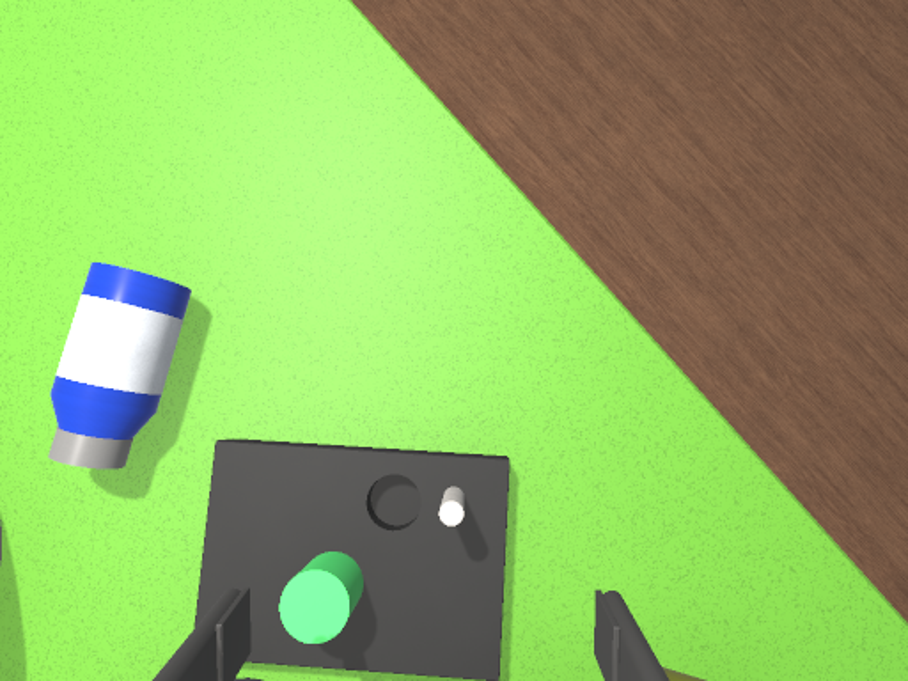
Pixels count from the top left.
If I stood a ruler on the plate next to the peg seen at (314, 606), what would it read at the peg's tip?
2.9 centimeters.
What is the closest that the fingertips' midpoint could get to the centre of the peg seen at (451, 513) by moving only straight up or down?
2.4 centimeters.
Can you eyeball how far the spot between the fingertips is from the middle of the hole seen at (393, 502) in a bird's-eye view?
2.8 centimeters.
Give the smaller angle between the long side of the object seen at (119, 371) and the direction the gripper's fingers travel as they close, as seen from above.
77 degrees.
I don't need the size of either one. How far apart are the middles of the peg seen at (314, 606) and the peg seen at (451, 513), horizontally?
6.4 centimeters.
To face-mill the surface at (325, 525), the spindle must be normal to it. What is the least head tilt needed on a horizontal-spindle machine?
90 degrees.
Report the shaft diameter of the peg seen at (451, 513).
0.9 centimeters.
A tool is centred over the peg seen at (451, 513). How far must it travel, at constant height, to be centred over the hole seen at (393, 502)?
2.6 centimeters.
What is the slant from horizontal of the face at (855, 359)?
0 degrees.
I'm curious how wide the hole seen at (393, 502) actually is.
2.4 centimeters.
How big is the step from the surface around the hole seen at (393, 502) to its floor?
1.2 centimeters.
